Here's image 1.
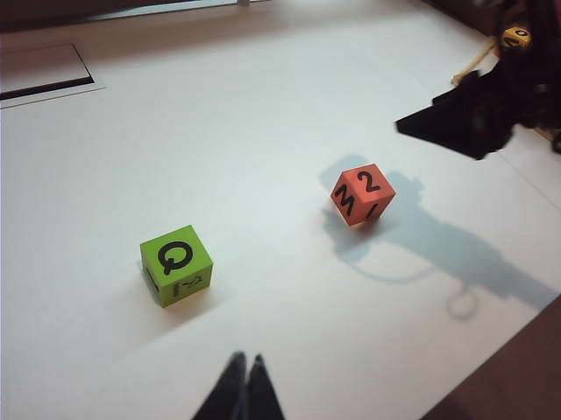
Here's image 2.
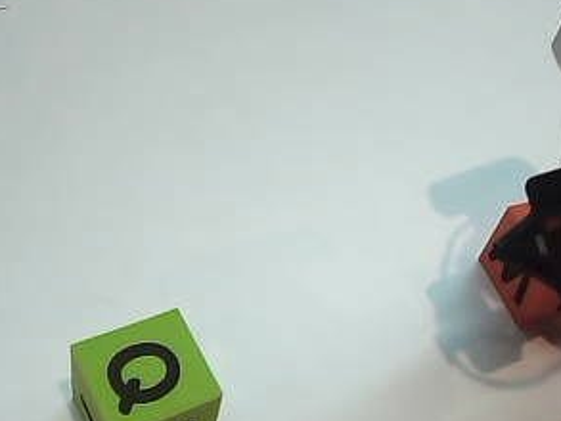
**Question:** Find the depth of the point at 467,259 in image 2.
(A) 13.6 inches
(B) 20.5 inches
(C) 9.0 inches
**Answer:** B

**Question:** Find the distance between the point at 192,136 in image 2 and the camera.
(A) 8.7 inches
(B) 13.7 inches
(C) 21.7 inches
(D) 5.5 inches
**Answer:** C

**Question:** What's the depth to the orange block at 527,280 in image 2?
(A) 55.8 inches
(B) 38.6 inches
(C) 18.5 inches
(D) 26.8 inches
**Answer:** C

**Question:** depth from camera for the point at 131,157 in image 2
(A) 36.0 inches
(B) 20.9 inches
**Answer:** B

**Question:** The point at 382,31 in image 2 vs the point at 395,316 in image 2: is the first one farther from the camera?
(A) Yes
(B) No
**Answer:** A

